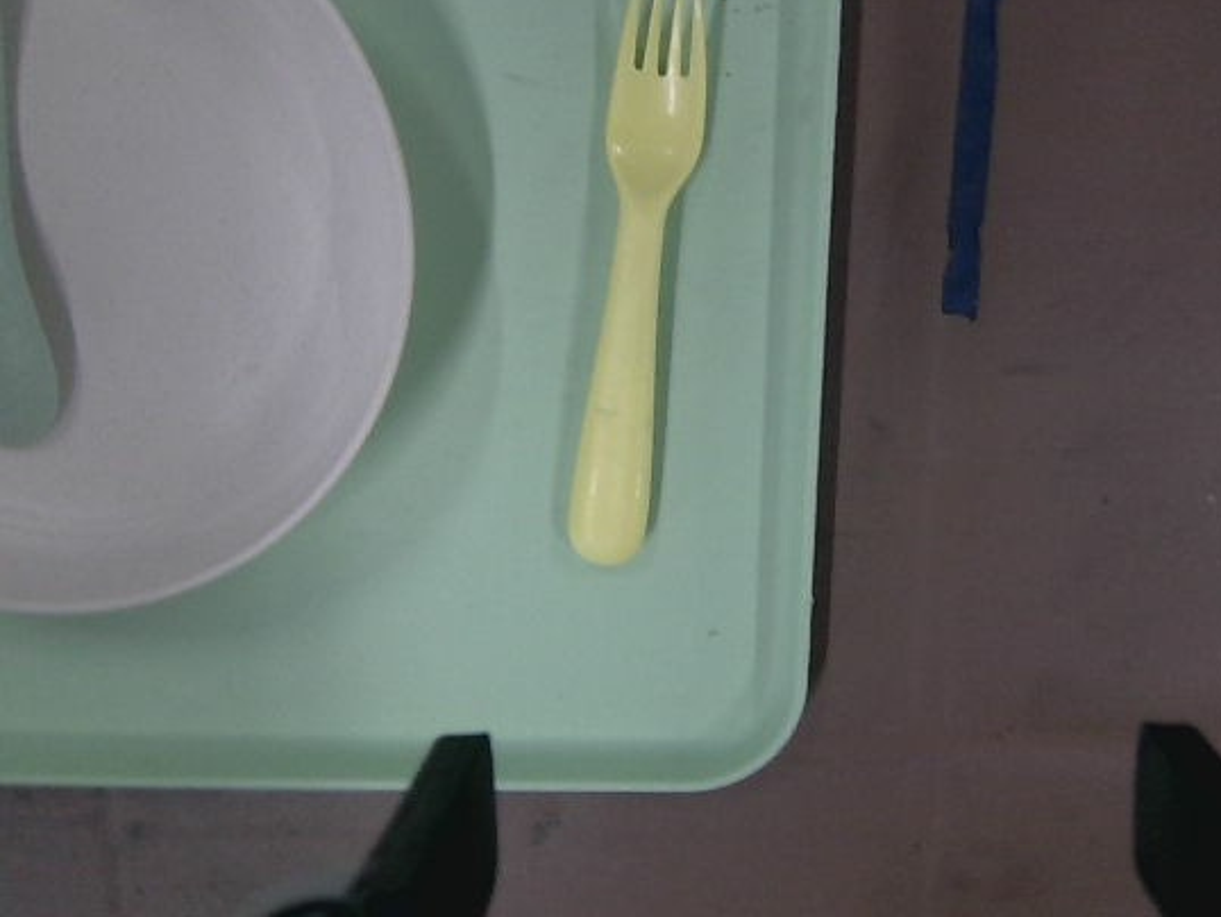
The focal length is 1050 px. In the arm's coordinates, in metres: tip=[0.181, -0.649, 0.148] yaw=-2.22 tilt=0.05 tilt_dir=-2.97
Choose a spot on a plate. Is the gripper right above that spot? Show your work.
Plate: pixel (214, 189)
Going straight down, the gripper lands at: (759, 509)
Offset right in the image: about -0.143 m
Offset up in the image: about 0.094 m
Image right, in the arm's axes = (cos(yaw), sin(yaw)) = (cos(-2.22), sin(-2.22)) = (-0.605, -0.797)
Image up, in the arm's axes = (-sin(yaw), cos(yaw)) = (0.797, -0.605)
Move = offset right * image right + offset up * image up = -0.143 * (-0.605, -0.797) + 0.094 * (0.797, -0.605) = (0.161, 0.057) m
Target = tip + move = (0.181, -0.649) + (0.161, 0.057) = (0.342, -0.592) m
Distance to move = sqrt(0.161^2 + 0.057^2) = 0.171 m
Lined up (within 0.02 m)? 0.171 >= 0.02, so no
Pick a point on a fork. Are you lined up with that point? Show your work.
Fork: pixel (659, 94)
Going straight down, the gripper lands at: (759, 509)
Offset right in the image: about -0.024 m
Offset up in the image: about 0.115 m
Image right, in the arm's axes = (cos(yaw), sin(yaw)) = (cos(-2.22), sin(-2.22)) = (-0.605, -0.797)
Image up, in the arm's axes = (-sin(yaw), cos(yaw)) = (0.797, -0.605)
Move = offset right * image right + offset up * image up = -0.024 * (-0.605, -0.797) + 0.115 * (0.797, -0.605) = (0.106, -0.050) m
Target = tip + move = (0.181, -0.649) + (0.106, -0.050) = (0.287, -0.699) m
Distance to move = sqrt(0.106^2 + (-0.050)^2) = 0.117 m
Lined up (within 0.02 m)? 0.117 >= 0.02, so no
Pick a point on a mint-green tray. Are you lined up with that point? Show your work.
Mint-green tray: pixel (432, 604)
Going straight down, the gripper lands at: (759, 509)
Offset right in the image: about -0.096 m
Offset up in the image: about -0.026 m
Image right, in the arm's axes = (cos(yaw), sin(yaw)) = (cos(-2.22), sin(-2.22)) = (-0.605, -0.797)
Image up, in the arm's axes = (-sin(yaw), cos(yaw)) = (0.797, -0.605)
Move = offset right * image right + offset up * image up = -0.096 * (-0.605, -0.797) + (-0.026) * (0.797, -0.605) = (0.037, 0.092) m
Target = tip + move = (0.181, -0.649) + (0.037, 0.092) = (0.218, -0.557) m
Distance to move = sqrt(0.037^2 + 0.092^2) = 0.099 m
Lined up (within 0.02 m)? 0.099 >= 0.02, so no
